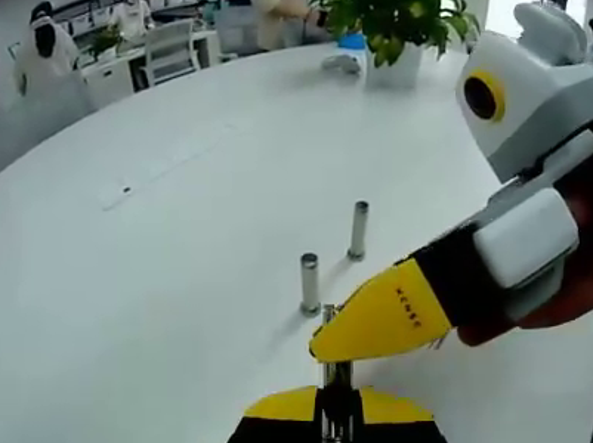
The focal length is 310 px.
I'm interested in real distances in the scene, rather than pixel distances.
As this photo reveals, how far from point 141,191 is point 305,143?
25.0 cm

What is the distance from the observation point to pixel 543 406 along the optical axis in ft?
0.483

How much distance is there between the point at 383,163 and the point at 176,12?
208.18 inches

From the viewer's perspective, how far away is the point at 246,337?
226 mm

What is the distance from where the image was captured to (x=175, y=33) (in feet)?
7.715

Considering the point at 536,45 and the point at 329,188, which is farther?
the point at 329,188

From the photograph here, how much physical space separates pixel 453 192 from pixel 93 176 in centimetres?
55.8

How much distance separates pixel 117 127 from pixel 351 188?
0.585 meters

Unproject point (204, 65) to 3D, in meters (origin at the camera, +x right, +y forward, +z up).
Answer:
(-0.941, 2.723, 1.529)

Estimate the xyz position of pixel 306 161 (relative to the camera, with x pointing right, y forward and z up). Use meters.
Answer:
(0.013, 0.423, 0.082)

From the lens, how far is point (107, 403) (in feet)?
0.590

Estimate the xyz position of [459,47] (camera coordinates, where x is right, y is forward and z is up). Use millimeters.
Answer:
(1634, 2625, 1905)

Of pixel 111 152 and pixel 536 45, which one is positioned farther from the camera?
pixel 111 152

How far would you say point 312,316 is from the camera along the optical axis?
23.8 cm

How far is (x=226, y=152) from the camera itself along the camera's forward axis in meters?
0.460

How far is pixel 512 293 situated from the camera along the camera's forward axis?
0.276 ft

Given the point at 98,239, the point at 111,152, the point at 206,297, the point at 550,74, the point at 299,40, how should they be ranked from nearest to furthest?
the point at 550,74 → the point at 206,297 → the point at 98,239 → the point at 111,152 → the point at 299,40

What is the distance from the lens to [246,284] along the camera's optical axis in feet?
0.874

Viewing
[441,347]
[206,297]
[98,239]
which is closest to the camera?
[441,347]

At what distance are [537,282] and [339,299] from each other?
7.02 inches

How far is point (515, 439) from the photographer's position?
13.6 centimetres

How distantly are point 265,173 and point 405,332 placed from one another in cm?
34.1
